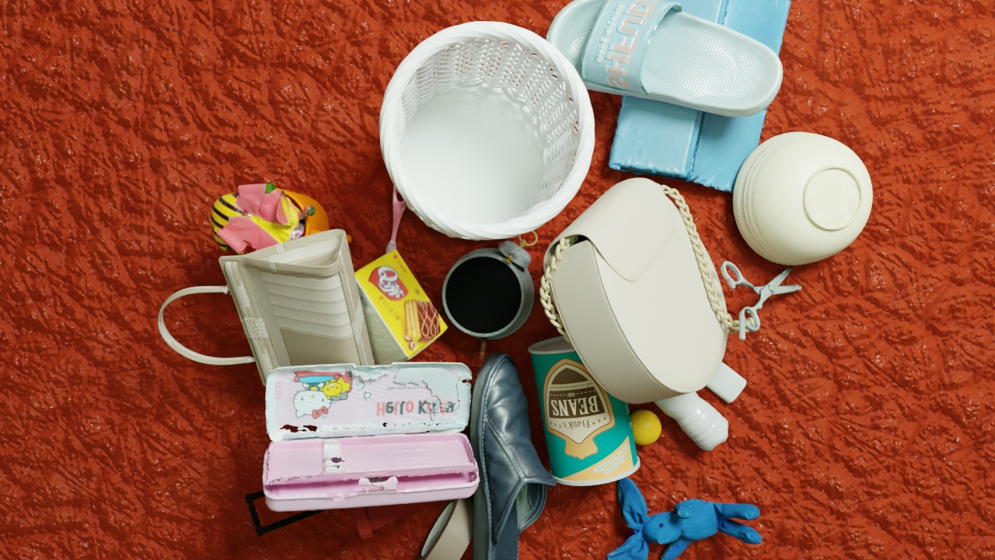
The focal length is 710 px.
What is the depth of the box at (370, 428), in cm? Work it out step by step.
Opposite edges: (263, 463), (477, 463)
Real size ≈ 20.4 cm
Size in pixels = 477 − 263 = 214 px
Depth = focal length × real size ÷ size in pixels = 710 × 20.4 ÷ 214 = 67.7 cm
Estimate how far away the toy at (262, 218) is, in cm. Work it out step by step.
Opposite edges: (213, 236), (321, 206)
Real size ≈ 10.9 cm
Size in pixels = √((321 − 213)² + (236 − 206)²) = 112 px
Depth = focal length × real size ÷ size in pixels = 710 × 10.9 ÷ 112 = 69.1 cm
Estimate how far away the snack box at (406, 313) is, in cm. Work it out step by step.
Opposite edges: (362, 267), (419, 353)
Real size ≈ 11.2 cm
Size in pixels = √((419 − 362)² + (353 − 267)²) = 103 px
Depth = focal length × real size ÷ size in pixels = 710 × 11.2 ÷ 103 = 77.2 cm
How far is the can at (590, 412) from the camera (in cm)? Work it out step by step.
Opposite edges: (561, 336), (590, 486)
Real size ≈ 16.6 cm
Size in pixels = √((590 − 561)² + (486 − 336)²) = 153 px
Depth = focal length × real size ÷ size in pixels = 710 × 16.6 ÷ 153 = 77.0 cm
